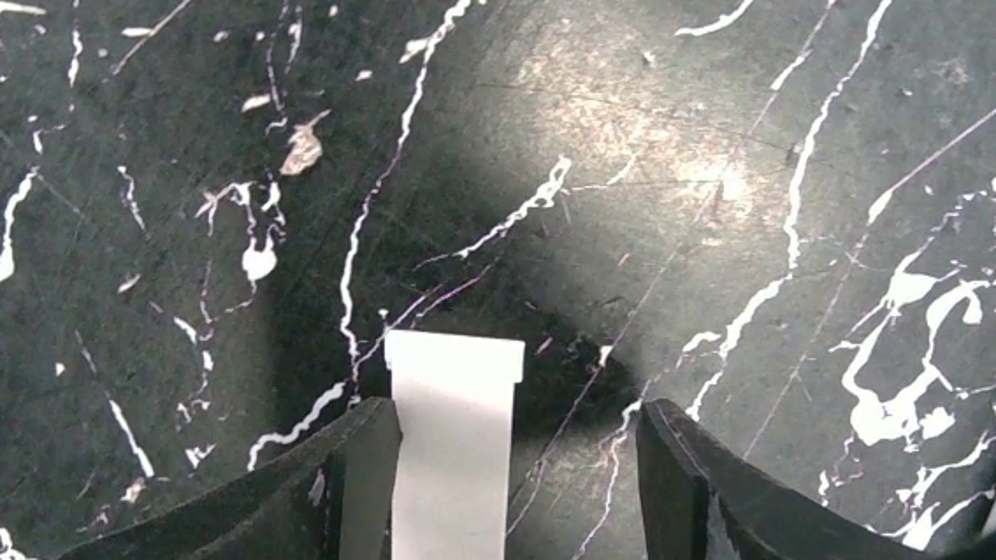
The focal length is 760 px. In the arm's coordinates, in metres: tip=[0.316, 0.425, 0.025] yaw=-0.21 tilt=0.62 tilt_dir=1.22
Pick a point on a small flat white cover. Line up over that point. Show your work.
Small flat white cover: at (452, 485)
Where the gripper would land: (511, 408)
Gap right in the image ≈ -0.012 m
Gap up in the image ≈ -0.017 m
Image right, in the arm's axes = (cos(yaw), sin(yaw)) = (cos(-0.21), sin(-0.21)) = (0.978, -0.208)
Image up, in the arm's axes = (-sin(yaw), cos(yaw)) = (0.208, 0.978)
Move = gap right * image right + gap up * image up = -0.012 * (0.978, -0.208) + (-0.017) * (0.208, 0.978) = (-0.015, -0.014) m
Target = tip + move = (0.316, 0.425) + (-0.015, -0.014) = (0.301, 0.411) m
Length of the move = sqrt((-0.015)^2 + (-0.014)^2) = 0.021 m
Lined up already (within 0.02 m)? 0.021 >= 0.02, so no
